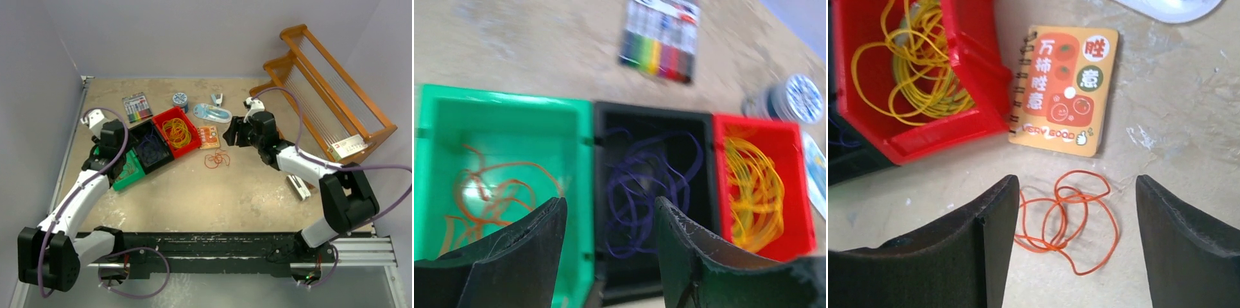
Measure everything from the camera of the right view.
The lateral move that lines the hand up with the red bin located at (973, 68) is 3.0 inches left.
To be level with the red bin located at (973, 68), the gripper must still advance 4.4 inches.
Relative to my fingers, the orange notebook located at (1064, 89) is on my left.
